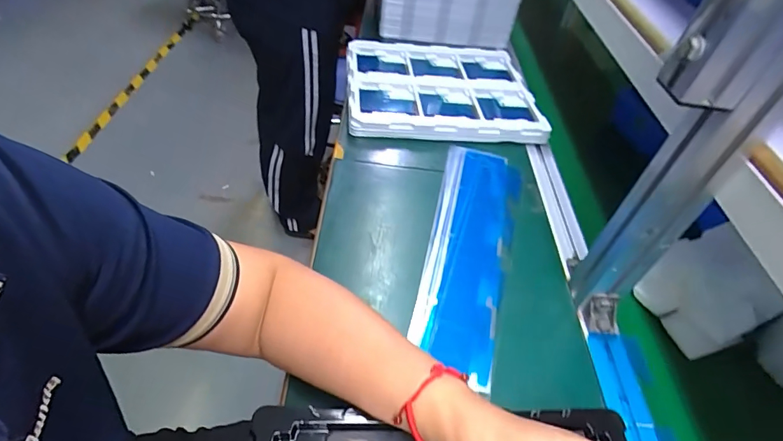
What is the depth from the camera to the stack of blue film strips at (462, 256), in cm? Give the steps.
Opposite edges: (478, 151), (448, 366)
Real size across the line of sight ≈ 26.8 cm
Size in pixels = √((478 − 448)² + (366 − 151)²) = 217 px
Focal length ≈ 420 px
Distance from the camera = focal length × real size ÷ size in pixels = 420 × 26.8 ÷ 217 = 51.9 cm
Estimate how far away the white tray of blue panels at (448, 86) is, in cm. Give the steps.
Opposite edges: (347, 112), (549, 123)
Real size across the line of sight ≈ 36.0 cm
Size in pixels = √((549 − 347)² + (123 − 112)²) = 202 px
Distance from the camera = focal length × real size ÷ size in pixels = 420 × 36.0 ÷ 202 = 74.9 cm
